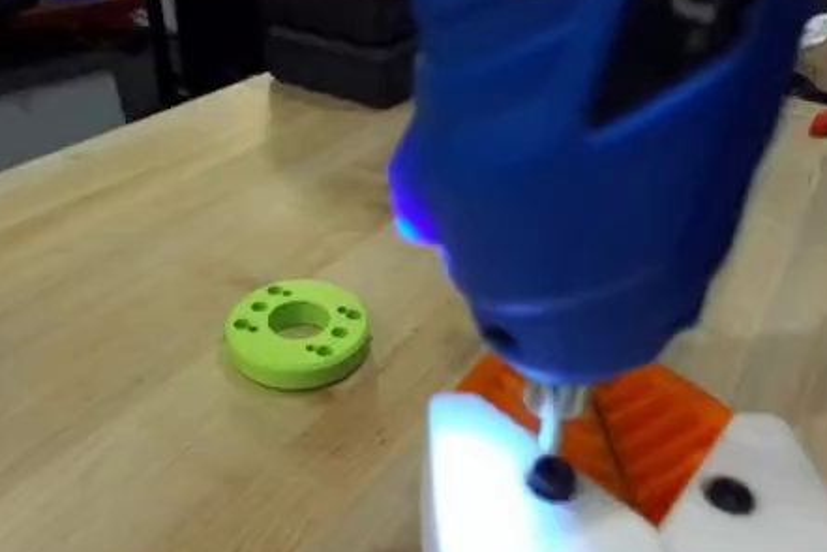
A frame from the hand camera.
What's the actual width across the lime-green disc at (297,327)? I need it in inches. 3.4 inches
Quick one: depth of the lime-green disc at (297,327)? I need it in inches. Looks like 17.5 inches.
